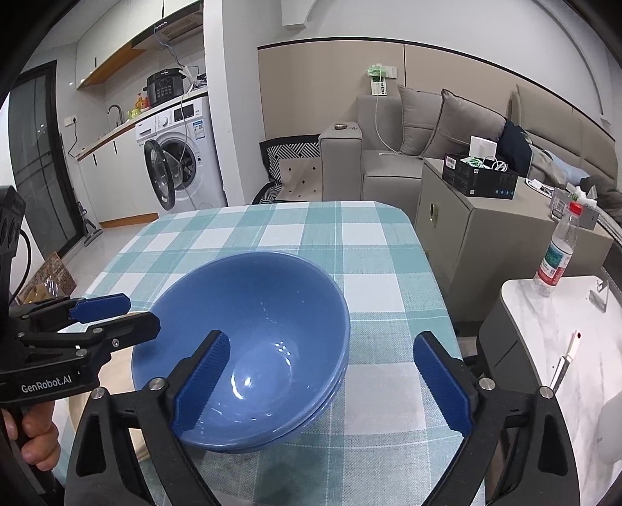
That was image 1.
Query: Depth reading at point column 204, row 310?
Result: 20.8 cm.
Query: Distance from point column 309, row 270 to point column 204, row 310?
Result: 10.9 cm.
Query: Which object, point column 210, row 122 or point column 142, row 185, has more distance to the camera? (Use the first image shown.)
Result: Point column 142, row 185.
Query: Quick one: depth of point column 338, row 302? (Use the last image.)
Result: 15.9 cm.
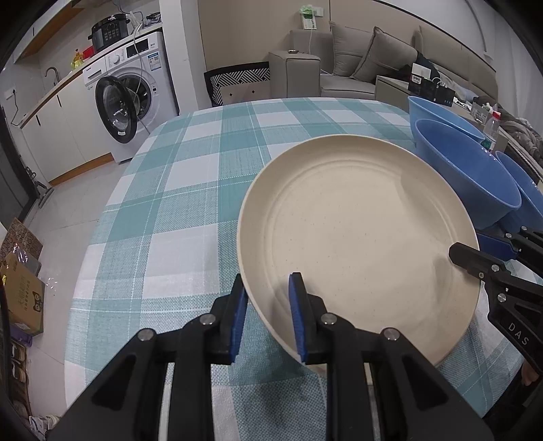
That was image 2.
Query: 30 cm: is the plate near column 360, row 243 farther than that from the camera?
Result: No.
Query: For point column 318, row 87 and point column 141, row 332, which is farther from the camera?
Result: Point column 318, row 87.
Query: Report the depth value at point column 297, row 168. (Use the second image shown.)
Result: 17.6 cm.
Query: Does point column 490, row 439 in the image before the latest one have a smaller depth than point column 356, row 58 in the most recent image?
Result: Yes.
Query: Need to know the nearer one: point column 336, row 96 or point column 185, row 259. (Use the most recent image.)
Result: Point column 185, row 259.
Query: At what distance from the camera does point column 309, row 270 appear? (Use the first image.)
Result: 19.0 cm.
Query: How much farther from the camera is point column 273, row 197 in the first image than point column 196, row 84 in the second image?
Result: 70.5 cm.
